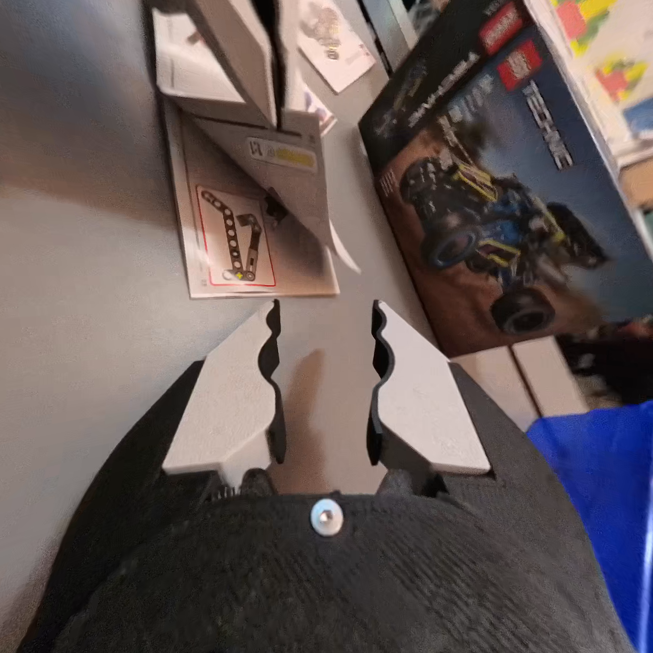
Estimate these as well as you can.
depth from camera for the instruction booklet at pixel [226, 247]
Round it. Write numbers in words.
six inches

Straight-line distance, the spot at pixel [603, 36] to the instruction booklet at pixel [226, 247]? Round it. Write numbers in words.
fourteen inches

How far from the camera would you say the raised page at pixel [293, 177] is? Round it. Write numbers in words.
six inches

What is the distance between the raised page at pixel [293, 177] and the spot at pixel [638, 100], measured point to point? Round it. Write numbers in words.
twelve inches

